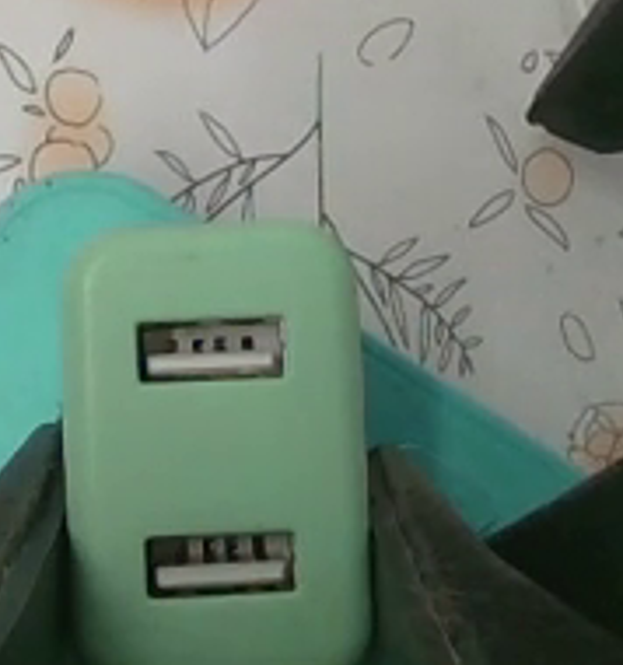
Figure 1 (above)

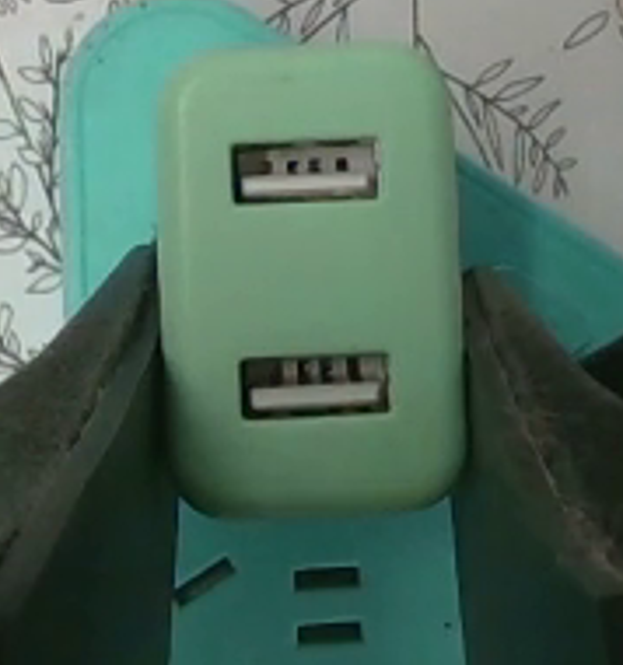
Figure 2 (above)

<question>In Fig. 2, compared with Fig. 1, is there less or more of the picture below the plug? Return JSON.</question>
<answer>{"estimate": "more"}</answer>
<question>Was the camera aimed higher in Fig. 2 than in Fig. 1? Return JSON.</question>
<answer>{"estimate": "no"}</answer>
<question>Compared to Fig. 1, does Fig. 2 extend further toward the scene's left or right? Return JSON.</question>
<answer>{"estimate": "left"}</answer>
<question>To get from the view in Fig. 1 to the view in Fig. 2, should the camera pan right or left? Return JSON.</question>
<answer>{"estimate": "left"}</answer>
